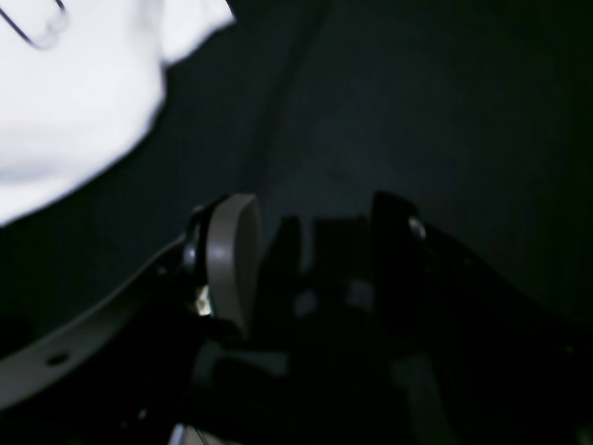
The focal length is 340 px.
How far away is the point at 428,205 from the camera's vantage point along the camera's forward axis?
24.7cm

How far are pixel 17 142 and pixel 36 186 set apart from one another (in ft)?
0.110

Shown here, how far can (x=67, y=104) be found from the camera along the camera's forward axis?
0.239m

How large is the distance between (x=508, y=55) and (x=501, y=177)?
4.08 inches

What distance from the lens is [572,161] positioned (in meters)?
0.255

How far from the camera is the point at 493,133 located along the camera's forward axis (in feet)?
0.843

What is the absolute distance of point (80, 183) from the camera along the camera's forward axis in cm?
23.6

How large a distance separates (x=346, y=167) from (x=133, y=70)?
0.550 feet

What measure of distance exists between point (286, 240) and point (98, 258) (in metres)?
0.127

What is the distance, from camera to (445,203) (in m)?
0.247

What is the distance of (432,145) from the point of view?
0.254 meters

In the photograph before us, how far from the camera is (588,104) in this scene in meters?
0.262

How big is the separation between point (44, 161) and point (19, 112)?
0.126 ft

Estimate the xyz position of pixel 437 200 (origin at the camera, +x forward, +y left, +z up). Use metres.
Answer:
(0.248, -0.105, 0.016)

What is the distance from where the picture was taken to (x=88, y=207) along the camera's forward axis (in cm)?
23.7

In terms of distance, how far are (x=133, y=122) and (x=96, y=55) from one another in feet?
0.176

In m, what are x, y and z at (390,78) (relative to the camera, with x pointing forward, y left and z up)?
(0.260, -0.073, 0.112)

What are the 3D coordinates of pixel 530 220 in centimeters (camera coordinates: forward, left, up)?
(24.8, -17.8, 0.2)
